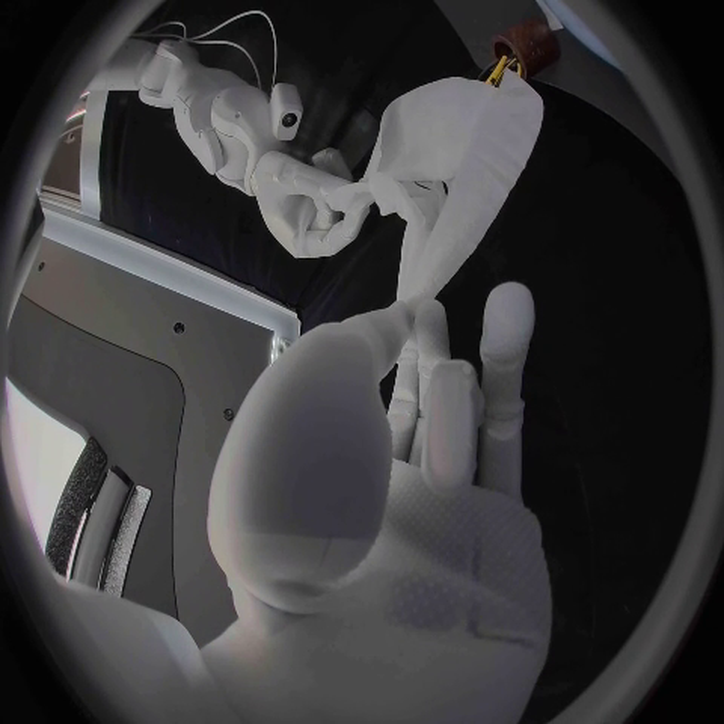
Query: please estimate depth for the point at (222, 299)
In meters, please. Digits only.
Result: 1.165
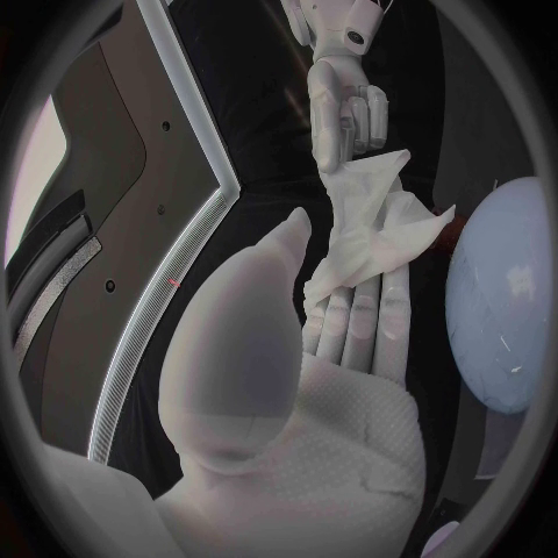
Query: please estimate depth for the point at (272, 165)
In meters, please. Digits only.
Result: 1.202
